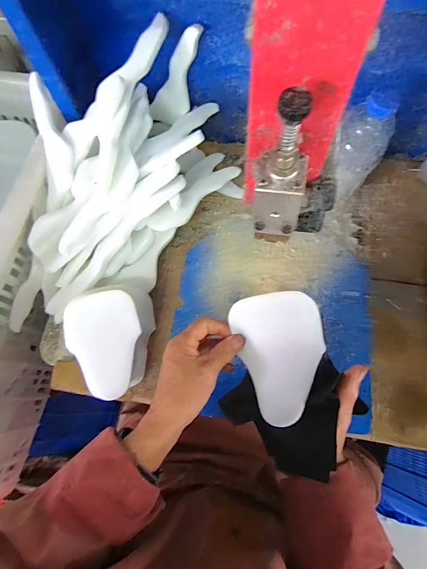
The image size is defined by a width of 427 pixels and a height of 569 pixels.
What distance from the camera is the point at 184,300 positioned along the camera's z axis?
533 millimetres

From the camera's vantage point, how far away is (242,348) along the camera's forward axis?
0.382m

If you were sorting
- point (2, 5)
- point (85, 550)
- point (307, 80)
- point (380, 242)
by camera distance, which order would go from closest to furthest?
point (307, 80) < point (85, 550) < point (2, 5) < point (380, 242)

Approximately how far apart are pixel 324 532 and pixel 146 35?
630 mm

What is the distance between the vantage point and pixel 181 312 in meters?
0.529

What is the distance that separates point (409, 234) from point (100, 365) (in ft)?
1.746

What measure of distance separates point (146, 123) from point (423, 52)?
1.294 ft

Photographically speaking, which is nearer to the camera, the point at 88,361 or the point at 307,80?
the point at 307,80

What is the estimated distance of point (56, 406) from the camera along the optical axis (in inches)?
29.93

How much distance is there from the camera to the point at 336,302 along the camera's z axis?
51.8cm

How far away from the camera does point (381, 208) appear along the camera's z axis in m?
0.574

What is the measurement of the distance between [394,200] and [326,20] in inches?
19.53

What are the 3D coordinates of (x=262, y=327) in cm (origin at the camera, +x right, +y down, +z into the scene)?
(5.4, 4.8, 36.5)

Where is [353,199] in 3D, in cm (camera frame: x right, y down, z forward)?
(24.7, -15.0, 57.7)

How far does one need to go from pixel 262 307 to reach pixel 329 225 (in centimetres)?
28.0

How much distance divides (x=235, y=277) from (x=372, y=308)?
0.222m

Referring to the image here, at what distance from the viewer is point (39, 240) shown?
505 millimetres

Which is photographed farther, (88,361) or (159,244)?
(159,244)

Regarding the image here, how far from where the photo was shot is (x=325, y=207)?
0.848ft

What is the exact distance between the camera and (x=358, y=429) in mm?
460

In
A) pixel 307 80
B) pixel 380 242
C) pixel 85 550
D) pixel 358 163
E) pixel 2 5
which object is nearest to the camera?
pixel 307 80

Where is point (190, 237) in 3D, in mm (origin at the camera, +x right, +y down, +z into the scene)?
(-41, -83, 575)

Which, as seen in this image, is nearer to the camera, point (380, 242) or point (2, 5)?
point (2, 5)
